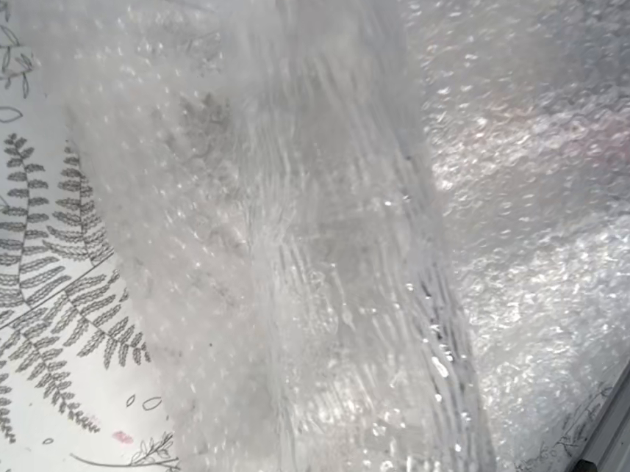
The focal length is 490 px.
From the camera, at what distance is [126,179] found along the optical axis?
0.177 m

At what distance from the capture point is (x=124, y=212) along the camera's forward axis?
6.94 inches

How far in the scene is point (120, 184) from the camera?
17.6 cm

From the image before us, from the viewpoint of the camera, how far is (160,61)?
0.618 ft

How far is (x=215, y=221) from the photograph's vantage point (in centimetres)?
20.4

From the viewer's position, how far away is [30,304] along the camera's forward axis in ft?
0.499

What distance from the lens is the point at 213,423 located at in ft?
0.657

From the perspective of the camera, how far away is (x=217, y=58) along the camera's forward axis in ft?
0.678

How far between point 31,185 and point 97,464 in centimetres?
9.6

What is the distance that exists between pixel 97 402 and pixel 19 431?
0.027 metres

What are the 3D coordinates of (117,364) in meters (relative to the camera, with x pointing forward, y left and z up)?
(0.173, 0.073, -0.045)

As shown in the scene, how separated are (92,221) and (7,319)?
1.66 inches

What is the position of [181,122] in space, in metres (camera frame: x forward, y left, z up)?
(0.194, 0.054, 0.042)

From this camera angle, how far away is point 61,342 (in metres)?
0.159

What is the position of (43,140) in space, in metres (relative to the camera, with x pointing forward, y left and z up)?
(0.158, 0.092, 0.030)
